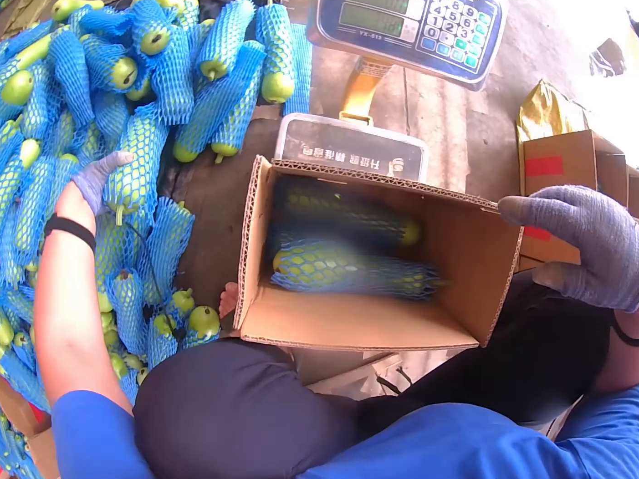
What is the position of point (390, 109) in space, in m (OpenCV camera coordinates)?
(0.165, -0.303, 0.588)

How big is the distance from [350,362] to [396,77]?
2.331 ft

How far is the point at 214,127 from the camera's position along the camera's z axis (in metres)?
0.487

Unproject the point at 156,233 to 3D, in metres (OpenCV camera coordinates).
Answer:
(-0.323, -0.012, 0.486)

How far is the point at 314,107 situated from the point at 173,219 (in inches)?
15.00

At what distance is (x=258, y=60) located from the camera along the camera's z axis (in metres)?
0.427

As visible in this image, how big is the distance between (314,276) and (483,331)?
0.770ft

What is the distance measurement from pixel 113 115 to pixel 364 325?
23.00 inches

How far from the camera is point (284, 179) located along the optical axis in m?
0.421

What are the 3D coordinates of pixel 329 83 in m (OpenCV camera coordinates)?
(0.023, -0.351, 0.559)

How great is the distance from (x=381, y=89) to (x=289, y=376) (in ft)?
2.020

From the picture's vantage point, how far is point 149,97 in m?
0.459

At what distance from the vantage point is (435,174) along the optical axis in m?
0.631

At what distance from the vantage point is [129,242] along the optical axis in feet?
1.499

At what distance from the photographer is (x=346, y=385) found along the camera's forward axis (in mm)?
652

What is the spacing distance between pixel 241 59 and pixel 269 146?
0.207m

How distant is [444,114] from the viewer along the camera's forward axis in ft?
1.978

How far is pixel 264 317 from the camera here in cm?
29.2
